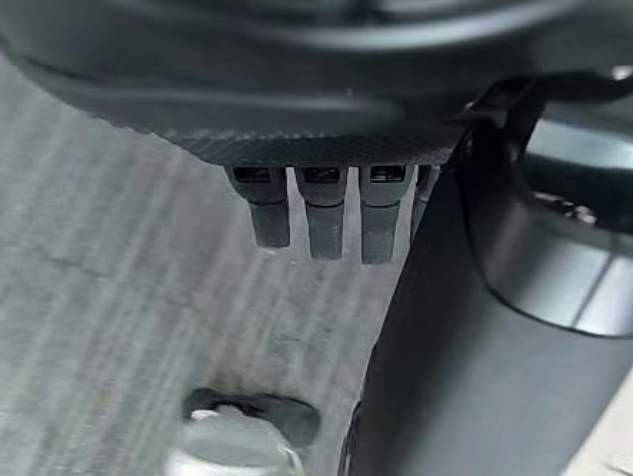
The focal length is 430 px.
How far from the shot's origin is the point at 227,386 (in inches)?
23.43

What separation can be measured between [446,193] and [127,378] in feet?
1.988

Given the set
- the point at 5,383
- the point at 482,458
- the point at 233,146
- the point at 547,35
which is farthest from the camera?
the point at 5,383

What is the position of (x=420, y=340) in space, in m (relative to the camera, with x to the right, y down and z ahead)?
(0.016, 0.016, 0.067)

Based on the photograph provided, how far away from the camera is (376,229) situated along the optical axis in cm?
17.1

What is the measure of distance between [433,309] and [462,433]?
0.80 inches

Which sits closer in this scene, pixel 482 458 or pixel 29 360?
pixel 482 458

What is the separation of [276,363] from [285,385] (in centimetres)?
3.2

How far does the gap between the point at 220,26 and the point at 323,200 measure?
0.106 meters

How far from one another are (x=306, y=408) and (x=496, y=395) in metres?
0.574

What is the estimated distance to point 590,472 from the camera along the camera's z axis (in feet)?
1.872

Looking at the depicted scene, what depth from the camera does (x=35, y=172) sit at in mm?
583

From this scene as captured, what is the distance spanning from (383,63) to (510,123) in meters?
0.020

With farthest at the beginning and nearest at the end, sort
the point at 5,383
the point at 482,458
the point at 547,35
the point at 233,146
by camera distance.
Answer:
the point at 5,383 → the point at 233,146 → the point at 482,458 → the point at 547,35

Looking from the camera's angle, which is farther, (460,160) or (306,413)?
(306,413)

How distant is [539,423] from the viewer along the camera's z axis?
61mm

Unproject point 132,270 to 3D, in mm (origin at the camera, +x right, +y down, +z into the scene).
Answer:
(-238, 43, 590)

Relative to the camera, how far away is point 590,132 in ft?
0.168

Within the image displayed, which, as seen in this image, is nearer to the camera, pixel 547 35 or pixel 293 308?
pixel 547 35

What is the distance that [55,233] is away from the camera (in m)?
0.581

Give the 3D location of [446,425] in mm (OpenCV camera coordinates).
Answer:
(20, 29, 66)

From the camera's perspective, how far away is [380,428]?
0.254 ft

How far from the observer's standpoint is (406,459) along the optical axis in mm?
73
